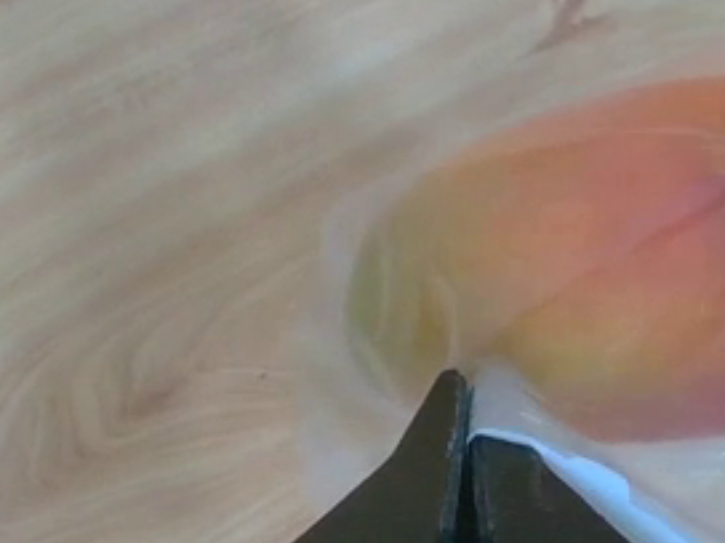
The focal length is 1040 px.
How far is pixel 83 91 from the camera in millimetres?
219

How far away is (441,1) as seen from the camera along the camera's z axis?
0.802ft

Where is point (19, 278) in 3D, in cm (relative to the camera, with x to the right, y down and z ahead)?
(-6.8, 0.1, 21.8)

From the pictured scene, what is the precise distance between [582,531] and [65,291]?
155 millimetres

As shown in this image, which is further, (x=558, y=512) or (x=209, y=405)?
(x=209, y=405)

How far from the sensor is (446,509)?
0.096 metres

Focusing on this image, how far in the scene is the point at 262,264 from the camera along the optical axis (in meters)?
0.234

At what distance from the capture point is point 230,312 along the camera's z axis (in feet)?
0.763

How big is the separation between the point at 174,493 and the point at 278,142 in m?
0.080

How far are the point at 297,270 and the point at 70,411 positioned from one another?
0.056 meters

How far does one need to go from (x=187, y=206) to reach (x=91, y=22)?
4.2 centimetres

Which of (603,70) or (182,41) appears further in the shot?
(603,70)

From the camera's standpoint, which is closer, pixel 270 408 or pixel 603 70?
pixel 270 408

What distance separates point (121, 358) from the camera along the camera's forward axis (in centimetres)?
22.5

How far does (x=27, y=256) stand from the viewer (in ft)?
0.715

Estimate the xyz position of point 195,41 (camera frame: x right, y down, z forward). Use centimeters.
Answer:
(-3.5, -4.9, 22.6)

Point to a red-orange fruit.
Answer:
[670, 270]

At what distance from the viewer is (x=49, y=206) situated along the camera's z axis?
21.9cm
